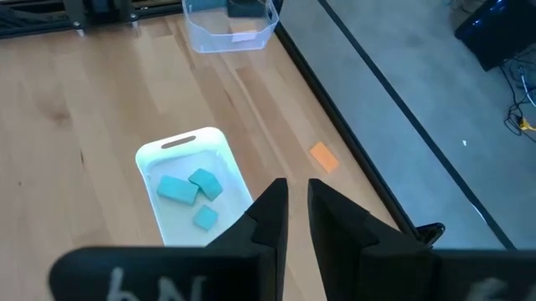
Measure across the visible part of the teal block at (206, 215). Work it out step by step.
Real size ≈ 3.4 cm
Edges: (199, 227), (211, 209)
Apparent size = √((211 - 199)² + (227 - 209)²) = 22 px
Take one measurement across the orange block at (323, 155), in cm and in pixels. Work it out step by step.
Real size ≈ 6.5 cm
Edges: (314, 145), (334, 168)
Apparent size = √((334 - 314)² + (168 - 145)²) = 30 px
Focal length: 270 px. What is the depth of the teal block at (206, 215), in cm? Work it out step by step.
Distance from the camera = focal length · real size / apparent size = 270 · 3.4 / 22 = 41.7 cm
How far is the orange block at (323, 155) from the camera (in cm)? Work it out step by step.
Distance from the camera = focal length · real size / apparent size = 270 · 6.5 / 30 = 58.5 cm
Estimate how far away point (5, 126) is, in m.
0.451
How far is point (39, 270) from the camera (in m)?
0.386
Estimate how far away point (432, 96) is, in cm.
207.1
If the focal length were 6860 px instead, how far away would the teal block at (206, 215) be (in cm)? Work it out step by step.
Distance from the camera = focal length · real size / apparent size = 6860 · 3.4 / 22 = 1060.2 cm
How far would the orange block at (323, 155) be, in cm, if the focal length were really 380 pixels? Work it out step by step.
Distance from the camera = focal length · real size / apparent size = 380 · 6.5 / 30 = 82.3 cm
